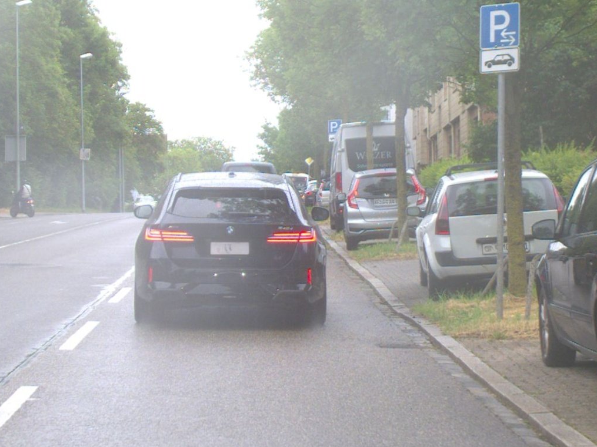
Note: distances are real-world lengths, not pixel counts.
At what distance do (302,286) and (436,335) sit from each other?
4.58 ft

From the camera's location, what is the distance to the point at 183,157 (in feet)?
61.5

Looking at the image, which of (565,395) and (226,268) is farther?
(226,268)

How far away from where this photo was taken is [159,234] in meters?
18.7

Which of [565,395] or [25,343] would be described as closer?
[565,395]

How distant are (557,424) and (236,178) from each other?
7.06 m

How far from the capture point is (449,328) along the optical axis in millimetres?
19512

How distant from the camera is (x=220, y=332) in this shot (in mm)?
18713

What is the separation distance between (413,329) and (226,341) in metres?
2.43

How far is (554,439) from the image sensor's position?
11997 mm

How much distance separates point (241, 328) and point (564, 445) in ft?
24.3

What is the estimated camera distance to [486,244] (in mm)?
22790

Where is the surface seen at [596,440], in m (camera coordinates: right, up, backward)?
(1.69, -1.23, -11.53)

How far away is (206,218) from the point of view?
18718mm

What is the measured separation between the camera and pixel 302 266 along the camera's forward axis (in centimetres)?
1872

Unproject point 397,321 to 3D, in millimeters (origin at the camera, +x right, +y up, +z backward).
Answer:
(1013, -1001, -20759)

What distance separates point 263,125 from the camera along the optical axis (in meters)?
18.8

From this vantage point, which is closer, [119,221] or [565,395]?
[565,395]

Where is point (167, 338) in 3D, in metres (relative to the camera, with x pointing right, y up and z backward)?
(-1.21, -1.06, -18.68)

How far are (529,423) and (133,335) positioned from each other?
6757mm

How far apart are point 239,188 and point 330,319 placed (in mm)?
1478
